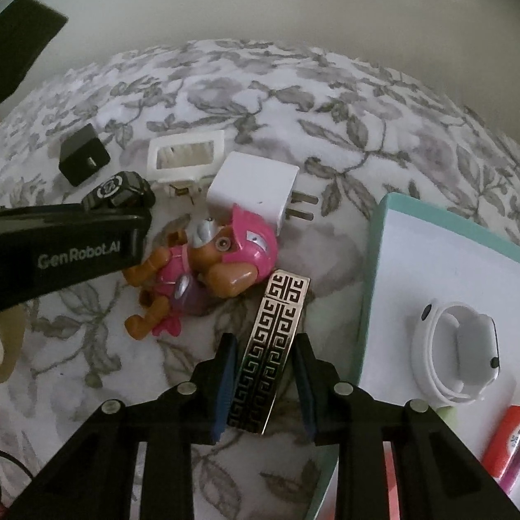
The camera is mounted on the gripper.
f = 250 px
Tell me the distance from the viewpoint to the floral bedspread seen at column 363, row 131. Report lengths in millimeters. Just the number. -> 173
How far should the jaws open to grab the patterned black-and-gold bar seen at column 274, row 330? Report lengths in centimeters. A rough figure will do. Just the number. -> 2
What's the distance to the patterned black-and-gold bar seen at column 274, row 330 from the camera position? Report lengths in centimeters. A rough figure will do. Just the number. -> 11
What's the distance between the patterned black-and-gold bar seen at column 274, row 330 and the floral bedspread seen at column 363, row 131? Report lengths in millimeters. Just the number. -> 174
